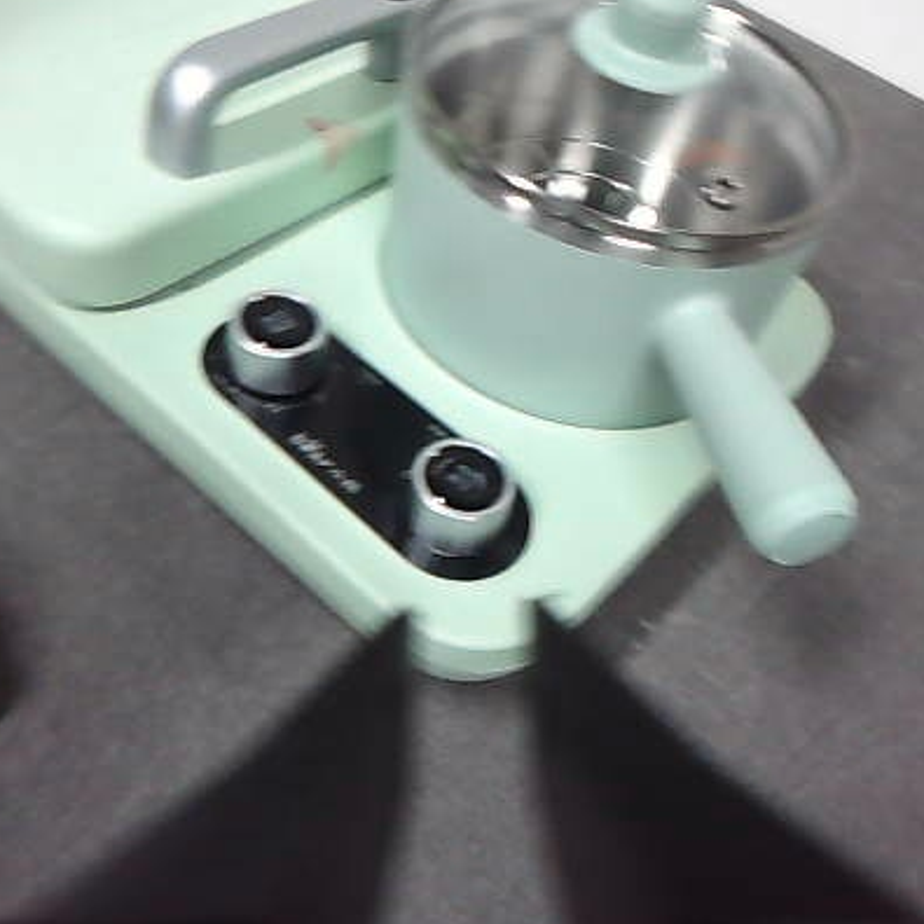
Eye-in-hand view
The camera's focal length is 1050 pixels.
Q1. Report the distance the chrome handle lies ahead of the fingertips along the gripper's heading. Measure in centimetres. Roughly is fine. Number only.
A1. 28

Q2. Check whether the lid at pixel (618,111) sits less than 40 cm away from the jaw tips. Write 1 for yes and 0 for no.
A2. 1

Q3. in my own camera frame should I move up or down so I'm pointing straight at the chrome handle
A3. up

